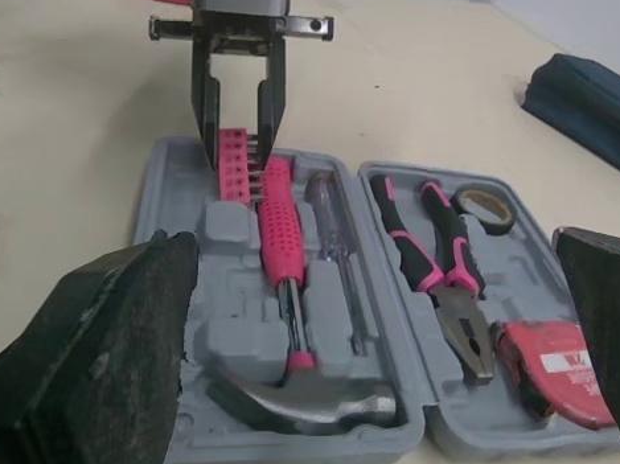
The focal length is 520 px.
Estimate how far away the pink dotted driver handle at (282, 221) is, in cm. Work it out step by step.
True span ≈ 2.1 cm
Edge pixels: (259, 224), (298, 220)
Span in pixels = √((298 − 259)² + (224 − 220)²) = 39 px
Depth = focal length × true span ÷ span in pixels = 520 × 2.1 ÷ 39 = 28.0 cm
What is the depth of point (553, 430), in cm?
21.5
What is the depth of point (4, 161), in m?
0.279
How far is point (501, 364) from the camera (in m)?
0.250
